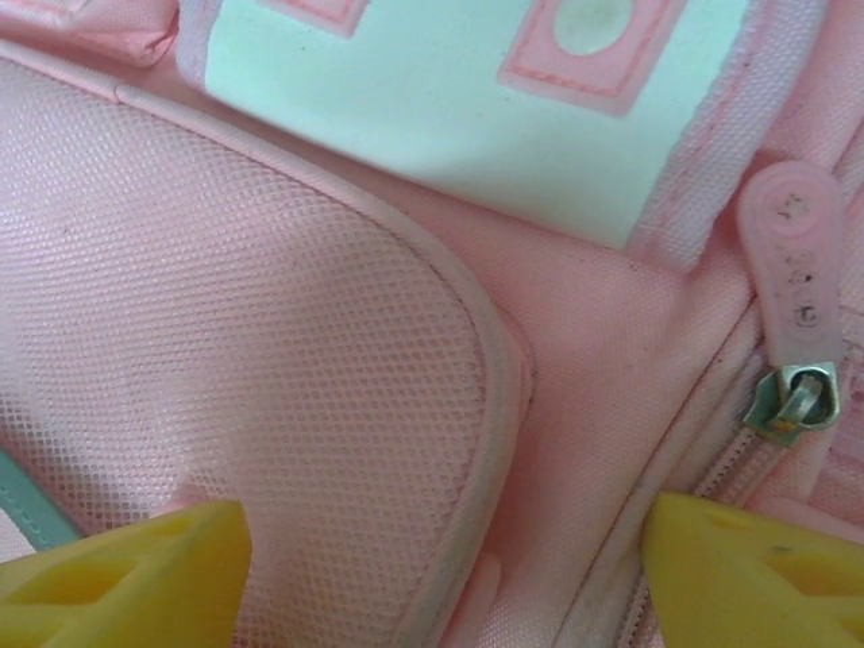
What tool-frame translation puts the tip on the pink backpack at column 280, row 300?
The pink backpack at column 280, row 300 is 1.2 inches left, 1.3 inches up and 1.0 inches forward.

